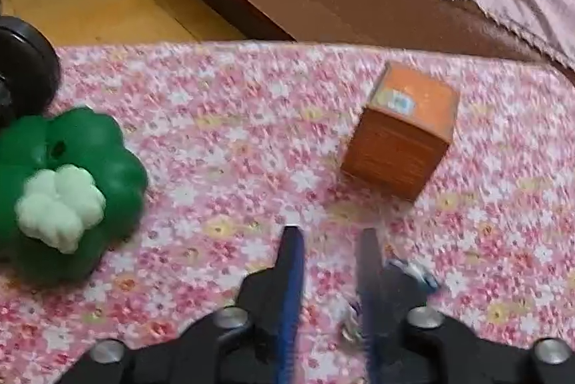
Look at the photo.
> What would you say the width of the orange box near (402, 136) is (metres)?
Around 0.042 metres.
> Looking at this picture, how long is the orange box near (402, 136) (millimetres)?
Around 62 millimetres.
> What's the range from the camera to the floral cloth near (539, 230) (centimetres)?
Around 21.5 centimetres.
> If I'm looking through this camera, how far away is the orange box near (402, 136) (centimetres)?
Around 18.6 centimetres.
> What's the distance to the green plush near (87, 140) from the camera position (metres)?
Around 0.167 metres.
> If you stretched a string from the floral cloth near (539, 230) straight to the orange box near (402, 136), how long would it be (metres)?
Around 0.108 metres.
